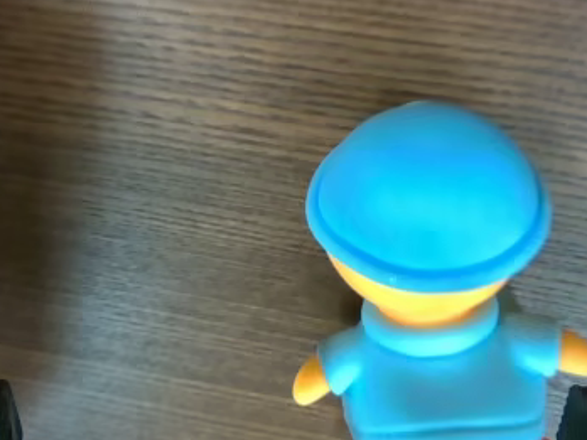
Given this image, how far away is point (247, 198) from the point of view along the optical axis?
16.1 centimetres

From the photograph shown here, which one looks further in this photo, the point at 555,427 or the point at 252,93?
the point at 555,427

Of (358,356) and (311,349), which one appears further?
(311,349)

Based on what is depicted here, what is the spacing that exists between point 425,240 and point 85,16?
0.109m

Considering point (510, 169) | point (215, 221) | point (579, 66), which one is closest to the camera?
point (510, 169)

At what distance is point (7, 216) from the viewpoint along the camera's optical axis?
0.564ft

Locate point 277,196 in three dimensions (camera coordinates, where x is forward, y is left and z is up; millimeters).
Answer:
(160, 5, 7)

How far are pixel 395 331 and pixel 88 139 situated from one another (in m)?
0.103

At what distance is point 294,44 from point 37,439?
0.561 feet

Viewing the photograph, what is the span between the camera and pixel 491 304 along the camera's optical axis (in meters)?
0.138

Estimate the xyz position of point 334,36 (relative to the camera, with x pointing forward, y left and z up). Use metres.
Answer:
(0.143, -0.011, 0.048)

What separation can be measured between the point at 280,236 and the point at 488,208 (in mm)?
70

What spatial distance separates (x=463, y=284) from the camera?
0.110 meters

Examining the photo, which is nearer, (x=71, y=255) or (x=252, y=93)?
(x=252, y=93)

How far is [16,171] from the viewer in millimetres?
166

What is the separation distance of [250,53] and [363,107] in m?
0.034

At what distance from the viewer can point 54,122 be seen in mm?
159

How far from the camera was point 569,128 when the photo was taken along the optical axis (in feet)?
0.476

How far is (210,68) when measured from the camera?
0.149m

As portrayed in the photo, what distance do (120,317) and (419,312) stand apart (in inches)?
4.05

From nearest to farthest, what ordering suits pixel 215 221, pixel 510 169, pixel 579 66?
pixel 510 169
pixel 579 66
pixel 215 221

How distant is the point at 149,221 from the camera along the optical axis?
16.8 centimetres

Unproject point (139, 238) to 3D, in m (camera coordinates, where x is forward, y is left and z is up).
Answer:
(0.170, 0.048, -0.006)
